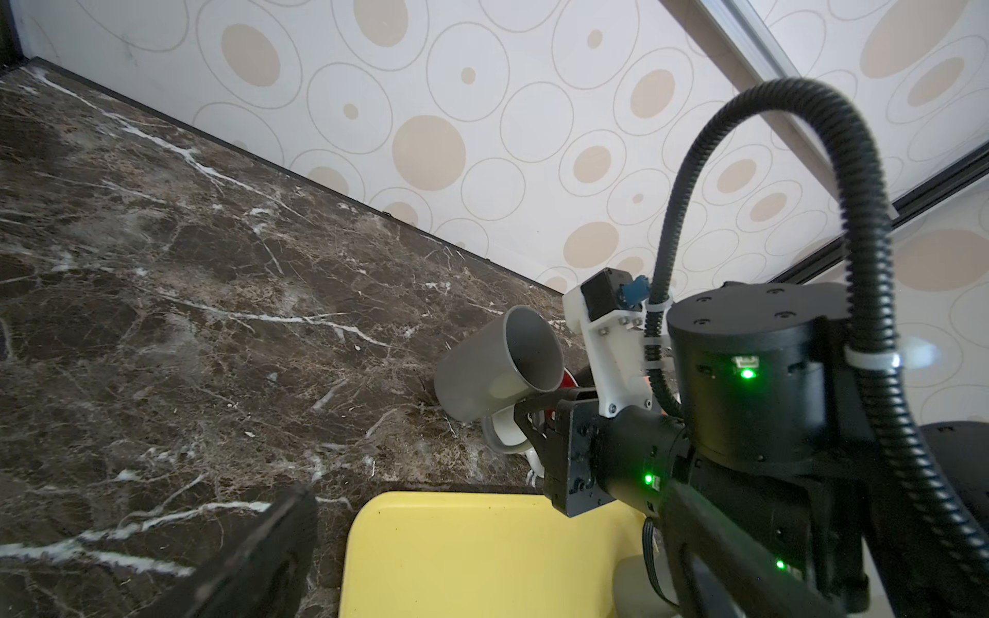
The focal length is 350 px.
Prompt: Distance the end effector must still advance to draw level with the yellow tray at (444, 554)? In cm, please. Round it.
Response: 12

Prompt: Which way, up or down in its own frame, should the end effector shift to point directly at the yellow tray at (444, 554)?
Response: down

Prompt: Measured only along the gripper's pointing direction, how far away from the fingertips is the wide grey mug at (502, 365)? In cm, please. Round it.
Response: 18

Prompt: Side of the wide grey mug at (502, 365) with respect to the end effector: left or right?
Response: right

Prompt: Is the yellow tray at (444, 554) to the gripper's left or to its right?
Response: left

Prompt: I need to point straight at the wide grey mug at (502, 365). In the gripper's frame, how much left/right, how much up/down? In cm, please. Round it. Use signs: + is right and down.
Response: [1, 8]

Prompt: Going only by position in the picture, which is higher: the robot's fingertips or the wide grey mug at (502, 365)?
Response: the wide grey mug at (502, 365)

